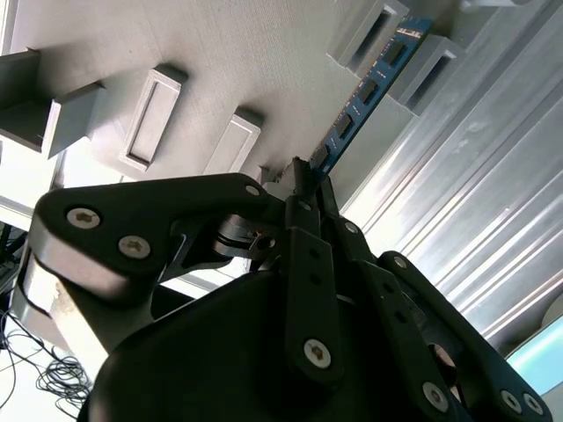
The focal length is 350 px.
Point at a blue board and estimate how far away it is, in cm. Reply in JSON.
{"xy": [411, 31], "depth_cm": 13.7}
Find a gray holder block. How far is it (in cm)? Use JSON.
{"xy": [438, 56], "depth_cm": 16.2}
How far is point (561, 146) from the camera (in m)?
0.213
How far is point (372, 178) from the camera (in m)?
0.225
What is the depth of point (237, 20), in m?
0.173
